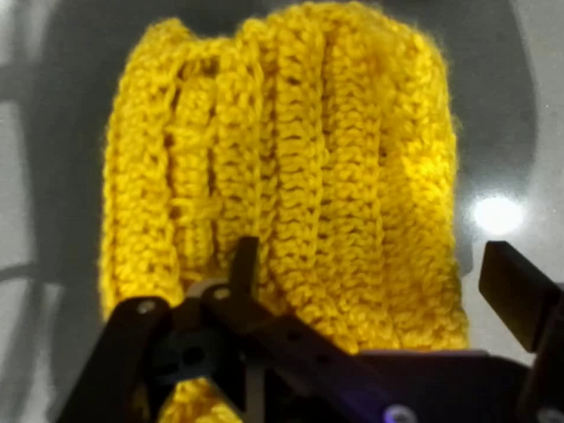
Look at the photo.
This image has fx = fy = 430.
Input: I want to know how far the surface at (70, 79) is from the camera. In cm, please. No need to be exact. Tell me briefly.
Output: Somewhere near 19 cm.
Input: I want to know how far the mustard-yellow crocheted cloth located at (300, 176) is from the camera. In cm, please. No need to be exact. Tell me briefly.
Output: Somewhere near 16 cm.
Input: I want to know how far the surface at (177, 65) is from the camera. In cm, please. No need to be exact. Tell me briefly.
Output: Somewhere near 15 cm.
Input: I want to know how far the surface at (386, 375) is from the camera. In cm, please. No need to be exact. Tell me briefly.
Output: Somewhere near 9 cm.
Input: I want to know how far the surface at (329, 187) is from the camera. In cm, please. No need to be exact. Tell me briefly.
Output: Somewhere near 16 cm.
